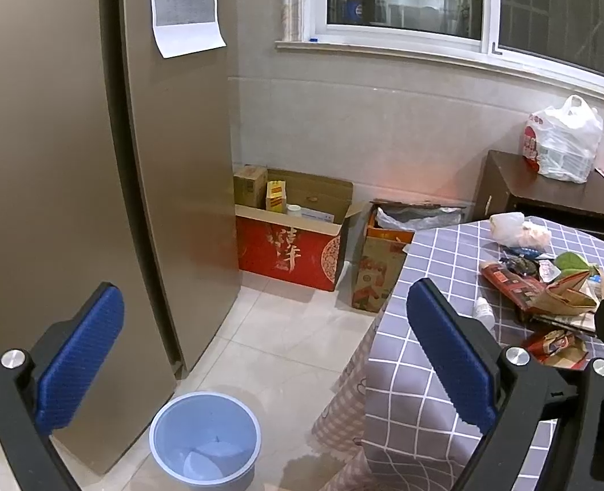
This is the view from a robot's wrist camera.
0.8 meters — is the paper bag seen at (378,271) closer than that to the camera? No.
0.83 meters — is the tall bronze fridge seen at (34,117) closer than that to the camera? Yes.
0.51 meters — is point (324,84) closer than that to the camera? No.
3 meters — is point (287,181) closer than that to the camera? Yes.
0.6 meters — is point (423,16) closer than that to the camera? No.
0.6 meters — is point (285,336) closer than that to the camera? No.
